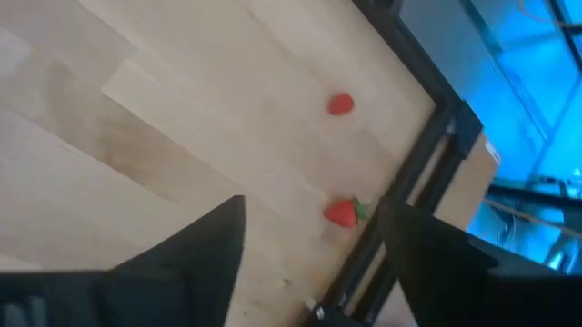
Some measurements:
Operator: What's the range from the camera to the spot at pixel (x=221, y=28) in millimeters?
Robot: around 279 mm
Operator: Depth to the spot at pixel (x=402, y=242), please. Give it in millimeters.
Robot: around 88 mm
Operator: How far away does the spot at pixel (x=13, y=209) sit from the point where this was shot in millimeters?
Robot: around 226 mm
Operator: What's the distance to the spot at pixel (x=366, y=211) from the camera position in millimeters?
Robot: around 357 mm
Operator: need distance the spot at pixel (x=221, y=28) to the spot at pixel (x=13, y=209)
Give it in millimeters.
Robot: around 228 mm
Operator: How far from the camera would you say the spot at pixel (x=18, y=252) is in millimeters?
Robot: around 230 mm
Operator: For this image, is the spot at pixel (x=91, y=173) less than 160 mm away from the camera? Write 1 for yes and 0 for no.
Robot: 0
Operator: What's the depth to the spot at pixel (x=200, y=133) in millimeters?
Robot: around 281 mm
